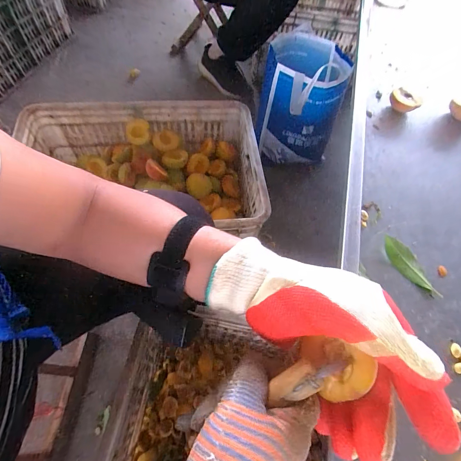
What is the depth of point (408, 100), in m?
0.559
